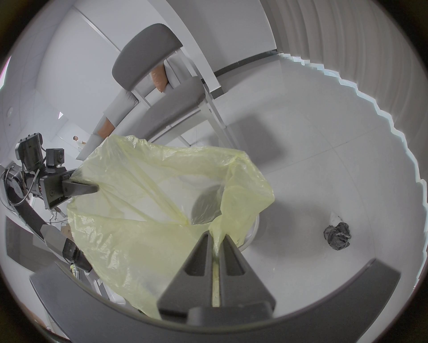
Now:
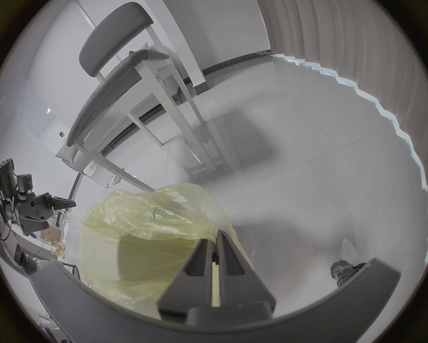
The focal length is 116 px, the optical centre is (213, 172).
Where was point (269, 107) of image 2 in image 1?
[278, 113]
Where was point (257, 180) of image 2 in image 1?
[270, 172]
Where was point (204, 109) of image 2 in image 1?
[222, 114]
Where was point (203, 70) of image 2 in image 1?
[215, 72]
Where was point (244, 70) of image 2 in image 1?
[254, 72]
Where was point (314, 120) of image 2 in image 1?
[314, 124]
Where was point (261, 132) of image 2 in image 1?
[272, 135]
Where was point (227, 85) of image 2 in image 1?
[240, 89]
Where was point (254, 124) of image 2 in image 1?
[267, 129]
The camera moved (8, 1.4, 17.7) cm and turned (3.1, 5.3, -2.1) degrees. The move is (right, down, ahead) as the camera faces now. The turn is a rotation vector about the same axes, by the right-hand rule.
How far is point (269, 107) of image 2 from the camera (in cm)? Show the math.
Same point in image 1: (278, 113)
Lens distortion: too large to triangulate
Depth ≈ 55.2 cm
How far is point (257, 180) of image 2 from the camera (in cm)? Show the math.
Same point in image 1: (270, 172)
Lens distortion: small
Without the rotation = (270, 172) rotated by (-3.1, -5.3, 2.1) degrees = (257, 180)
Disparity in x = 257 − 257 = 0 px, too small to triangulate
Depth ≈ 38.8 cm
